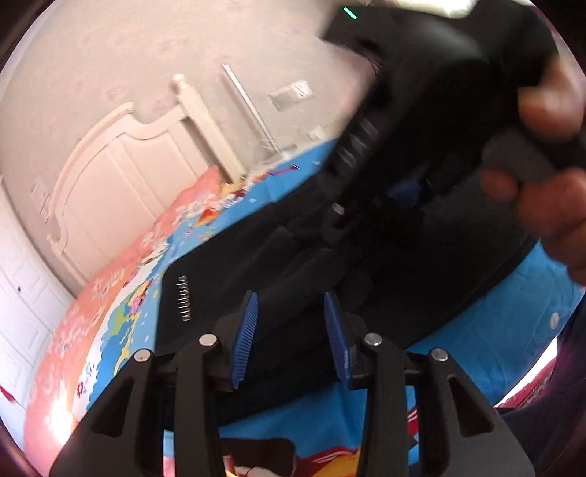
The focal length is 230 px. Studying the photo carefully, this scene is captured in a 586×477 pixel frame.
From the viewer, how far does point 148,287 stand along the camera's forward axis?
453 millimetres

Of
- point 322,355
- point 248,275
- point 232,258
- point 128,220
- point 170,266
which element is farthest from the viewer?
point 128,220

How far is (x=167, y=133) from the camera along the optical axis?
2.655 feet

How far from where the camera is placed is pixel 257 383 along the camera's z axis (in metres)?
0.14

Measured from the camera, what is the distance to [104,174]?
0.84 meters

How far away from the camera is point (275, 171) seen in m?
0.55

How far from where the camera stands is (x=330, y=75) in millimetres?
805

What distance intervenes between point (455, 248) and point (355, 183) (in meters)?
0.12

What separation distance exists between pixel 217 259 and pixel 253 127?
0.84 meters

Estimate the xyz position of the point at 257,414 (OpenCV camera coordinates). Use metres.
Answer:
(-0.024, 0.121, 0.125)

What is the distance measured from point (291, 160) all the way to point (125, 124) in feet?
2.82

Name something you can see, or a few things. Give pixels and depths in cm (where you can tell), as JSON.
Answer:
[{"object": "white headboard", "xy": [120, 164], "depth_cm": 84.0}, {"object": "pants", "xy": [293, 278]}]

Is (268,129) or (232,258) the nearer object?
(232,258)

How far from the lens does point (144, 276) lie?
0.53m

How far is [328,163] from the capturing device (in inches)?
3.02

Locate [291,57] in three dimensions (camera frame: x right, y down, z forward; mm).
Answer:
(-2, -796, 750)

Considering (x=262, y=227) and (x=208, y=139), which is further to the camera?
(x=208, y=139)

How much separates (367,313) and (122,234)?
1.35 m
